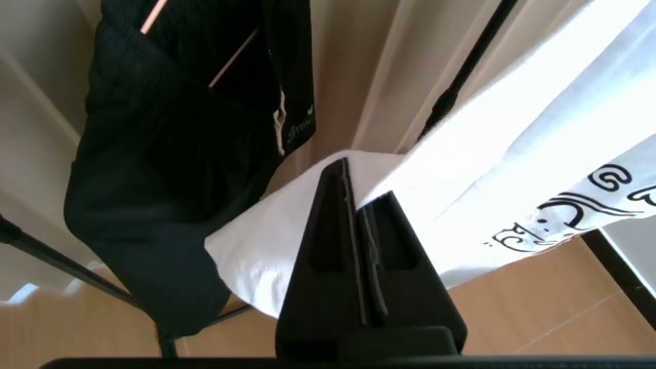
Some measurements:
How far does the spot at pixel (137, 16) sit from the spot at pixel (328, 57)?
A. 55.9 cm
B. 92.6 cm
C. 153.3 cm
A
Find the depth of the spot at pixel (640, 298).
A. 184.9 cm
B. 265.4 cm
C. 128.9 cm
C
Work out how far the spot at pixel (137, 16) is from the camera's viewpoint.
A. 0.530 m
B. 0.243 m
B
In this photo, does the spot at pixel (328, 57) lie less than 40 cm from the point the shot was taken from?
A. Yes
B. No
B
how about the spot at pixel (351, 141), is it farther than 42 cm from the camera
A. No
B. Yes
B
